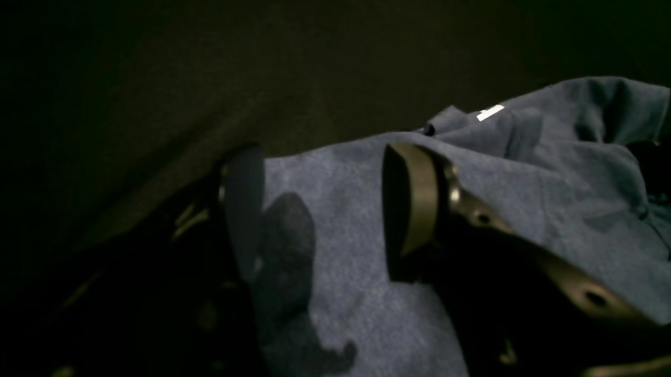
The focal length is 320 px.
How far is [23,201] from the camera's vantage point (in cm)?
17.2

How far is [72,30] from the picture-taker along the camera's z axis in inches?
8.29

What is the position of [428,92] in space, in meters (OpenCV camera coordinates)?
(0.074, -0.076, 0.258)

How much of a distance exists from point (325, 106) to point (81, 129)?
0.153m

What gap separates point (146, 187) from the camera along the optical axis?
187 millimetres

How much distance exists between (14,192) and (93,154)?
4.3 centimetres

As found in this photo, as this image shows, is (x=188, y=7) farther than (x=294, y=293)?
Yes

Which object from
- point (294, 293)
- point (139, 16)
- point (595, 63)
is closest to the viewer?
point (294, 293)

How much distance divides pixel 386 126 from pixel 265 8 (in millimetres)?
133

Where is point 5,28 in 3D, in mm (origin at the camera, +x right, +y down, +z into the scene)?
(-214, -104, 202)

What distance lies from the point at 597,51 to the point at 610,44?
0.026m

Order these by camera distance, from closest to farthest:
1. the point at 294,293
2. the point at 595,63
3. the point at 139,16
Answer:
the point at 294,293, the point at 139,16, the point at 595,63

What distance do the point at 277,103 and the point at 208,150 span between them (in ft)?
0.188

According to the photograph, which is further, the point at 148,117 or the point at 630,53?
the point at 630,53

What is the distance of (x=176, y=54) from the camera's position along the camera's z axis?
22.1 cm

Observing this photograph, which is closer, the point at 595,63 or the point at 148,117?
the point at 148,117

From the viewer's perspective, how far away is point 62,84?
197mm

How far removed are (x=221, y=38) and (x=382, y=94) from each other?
0.125 metres

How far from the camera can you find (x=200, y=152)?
0.201 metres

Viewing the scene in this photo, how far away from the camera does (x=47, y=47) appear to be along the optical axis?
0.203 meters

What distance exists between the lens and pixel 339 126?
229 mm

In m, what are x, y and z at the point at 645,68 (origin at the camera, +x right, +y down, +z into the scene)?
(0.329, -0.128, 0.341)

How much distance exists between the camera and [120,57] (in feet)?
0.693
